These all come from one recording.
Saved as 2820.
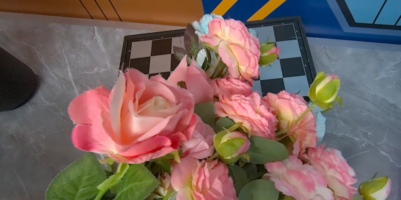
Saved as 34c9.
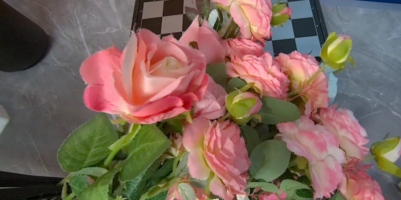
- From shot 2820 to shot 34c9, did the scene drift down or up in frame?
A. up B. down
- A
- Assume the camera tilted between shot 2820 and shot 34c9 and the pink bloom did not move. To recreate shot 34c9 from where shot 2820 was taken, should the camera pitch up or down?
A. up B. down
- B
